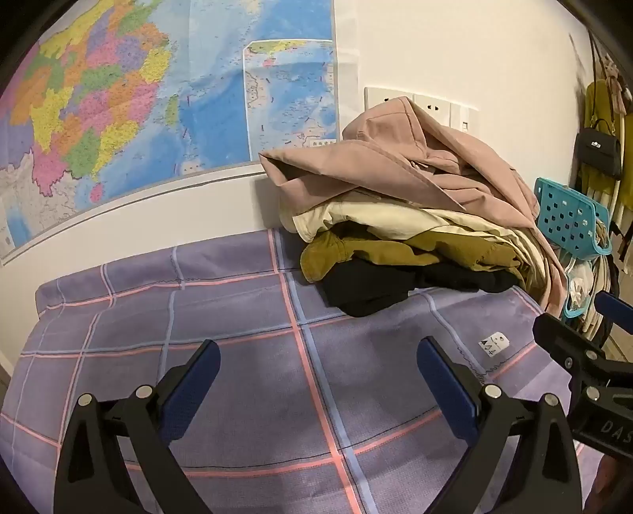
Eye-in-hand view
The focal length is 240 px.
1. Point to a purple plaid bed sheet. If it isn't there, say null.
(237, 316)
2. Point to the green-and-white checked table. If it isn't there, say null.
null
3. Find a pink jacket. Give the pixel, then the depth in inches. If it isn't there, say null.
(400, 161), 7.9 inches
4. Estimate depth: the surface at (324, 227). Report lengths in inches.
10.4 inches.
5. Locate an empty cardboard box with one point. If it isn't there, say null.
null
